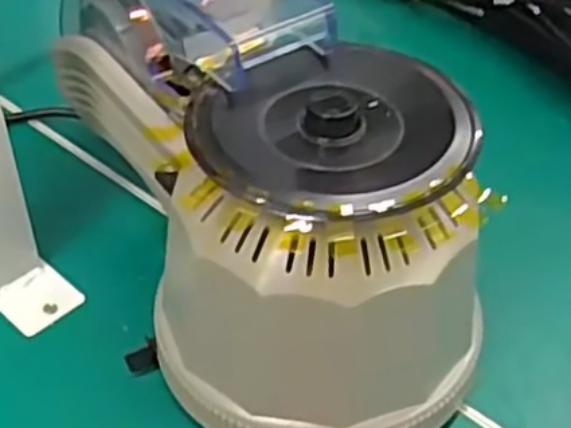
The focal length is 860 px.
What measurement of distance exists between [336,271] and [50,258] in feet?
0.728

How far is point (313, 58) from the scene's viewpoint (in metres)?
0.389

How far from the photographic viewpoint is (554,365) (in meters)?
0.457

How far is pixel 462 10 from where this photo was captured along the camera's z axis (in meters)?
0.691

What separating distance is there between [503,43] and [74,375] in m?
0.404

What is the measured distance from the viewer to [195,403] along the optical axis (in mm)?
400

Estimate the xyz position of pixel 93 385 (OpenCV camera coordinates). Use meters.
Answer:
(-0.098, 0.088, 0.430)

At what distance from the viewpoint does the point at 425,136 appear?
352mm

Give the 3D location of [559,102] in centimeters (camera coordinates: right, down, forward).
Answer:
(18.7, -7.5, 60.5)

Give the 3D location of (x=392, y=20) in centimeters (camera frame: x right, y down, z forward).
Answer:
(8.5, -15.4, 70.6)

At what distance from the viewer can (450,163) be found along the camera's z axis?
1.103 feet

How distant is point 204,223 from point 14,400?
0.159 m

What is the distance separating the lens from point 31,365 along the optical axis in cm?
44.0

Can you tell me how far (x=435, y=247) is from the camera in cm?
34.7

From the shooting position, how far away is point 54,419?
421mm
